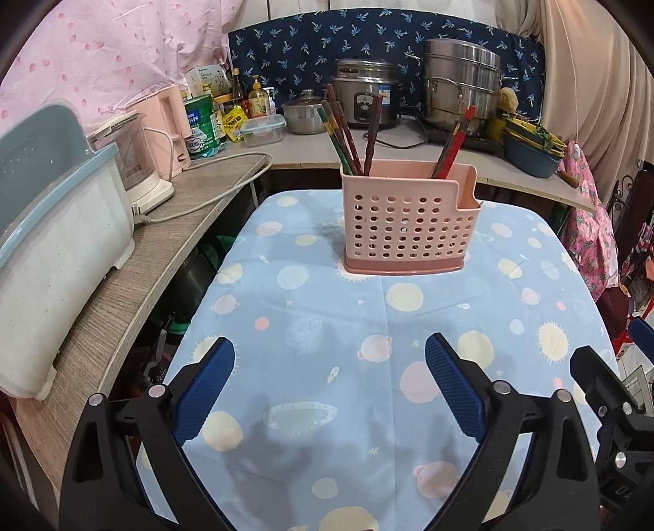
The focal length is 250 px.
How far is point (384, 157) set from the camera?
58.3 centimetres

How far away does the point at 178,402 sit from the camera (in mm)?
63

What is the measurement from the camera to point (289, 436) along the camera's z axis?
205 mm

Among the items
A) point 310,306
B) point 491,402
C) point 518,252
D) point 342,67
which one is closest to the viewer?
point 491,402

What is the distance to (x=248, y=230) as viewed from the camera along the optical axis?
45.1cm

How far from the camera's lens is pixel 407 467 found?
0.17m

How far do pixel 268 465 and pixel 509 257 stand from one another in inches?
18.14

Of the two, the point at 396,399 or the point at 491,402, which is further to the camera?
the point at 396,399

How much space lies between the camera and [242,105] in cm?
78.4

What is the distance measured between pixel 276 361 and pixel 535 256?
18.53 inches

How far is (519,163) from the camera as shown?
0.58 metres

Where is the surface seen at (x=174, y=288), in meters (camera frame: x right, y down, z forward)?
(-0.347, 0.053, 0.493)

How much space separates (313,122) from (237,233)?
43.9 centimetres

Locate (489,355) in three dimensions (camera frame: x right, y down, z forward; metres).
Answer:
(0.195, 0.110, 0.242)

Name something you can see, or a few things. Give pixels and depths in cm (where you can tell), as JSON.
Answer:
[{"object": "pink perforated utensil holder", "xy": [403, 229], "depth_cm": 30.4}, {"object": "counter", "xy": [310, 151], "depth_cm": 63.9}, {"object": "blue planet-print cloth", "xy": [368, 327], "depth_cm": 29.2}, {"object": "dish rack", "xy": [53, 229]}]

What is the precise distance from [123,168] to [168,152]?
15.6 centimetres

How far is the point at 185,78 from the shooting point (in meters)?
0.68
